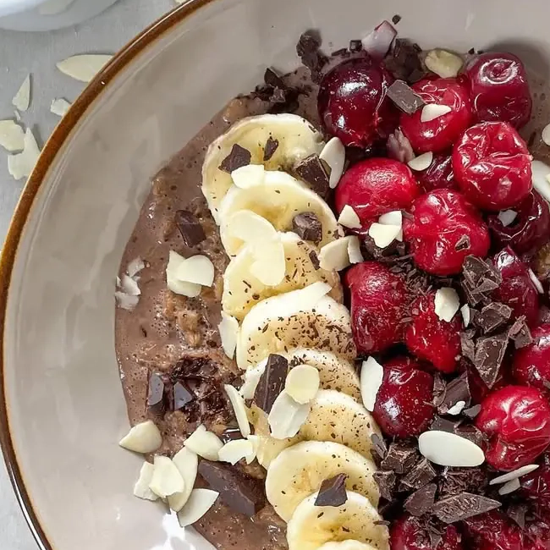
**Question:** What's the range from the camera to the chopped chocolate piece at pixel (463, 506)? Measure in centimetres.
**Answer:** 32.0

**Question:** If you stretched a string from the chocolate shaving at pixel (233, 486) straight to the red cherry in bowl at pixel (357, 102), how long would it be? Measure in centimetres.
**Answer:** 10.1

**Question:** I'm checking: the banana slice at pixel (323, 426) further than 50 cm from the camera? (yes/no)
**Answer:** No.

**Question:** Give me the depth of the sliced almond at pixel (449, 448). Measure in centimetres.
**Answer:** 32.1

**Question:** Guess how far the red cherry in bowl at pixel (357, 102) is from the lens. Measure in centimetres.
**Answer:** 32.4

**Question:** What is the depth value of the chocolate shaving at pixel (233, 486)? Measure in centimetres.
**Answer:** 33.1

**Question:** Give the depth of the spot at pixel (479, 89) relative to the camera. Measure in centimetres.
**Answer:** 32.3

